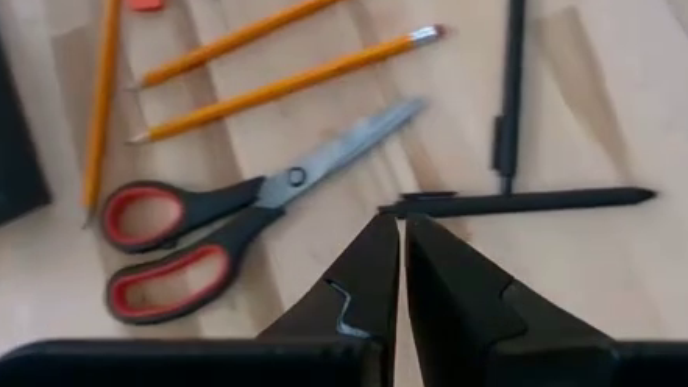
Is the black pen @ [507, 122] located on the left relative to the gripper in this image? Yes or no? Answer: no
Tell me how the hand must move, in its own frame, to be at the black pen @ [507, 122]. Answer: right by 6.6 cm, down by 2.2 cm, forward by 16.3 cm
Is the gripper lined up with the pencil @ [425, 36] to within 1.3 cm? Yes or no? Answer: no
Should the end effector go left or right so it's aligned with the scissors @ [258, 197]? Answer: left
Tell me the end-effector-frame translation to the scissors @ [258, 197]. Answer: left by 6.7 cm, down by 5.8 cm, forward by 14.7 cm
